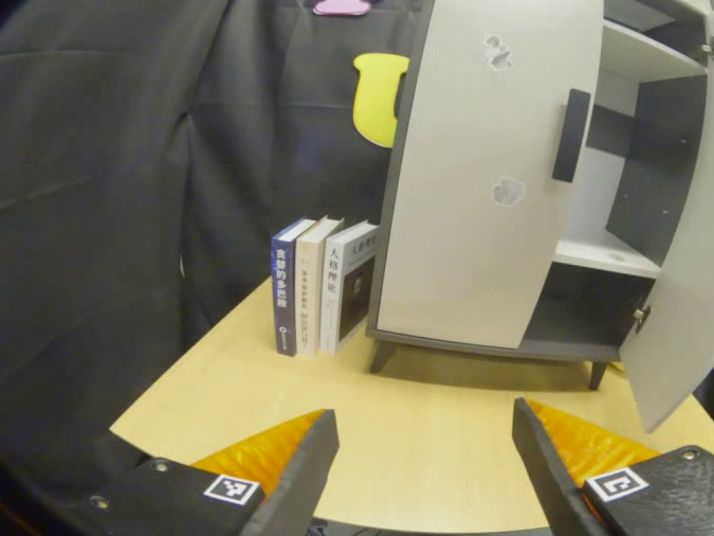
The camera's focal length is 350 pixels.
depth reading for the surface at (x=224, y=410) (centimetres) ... 48.1
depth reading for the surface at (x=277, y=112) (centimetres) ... 85.8
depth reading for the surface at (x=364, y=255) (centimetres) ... 66.0
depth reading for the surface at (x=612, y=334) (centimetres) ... 52.7
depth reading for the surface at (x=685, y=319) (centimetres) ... 32.5
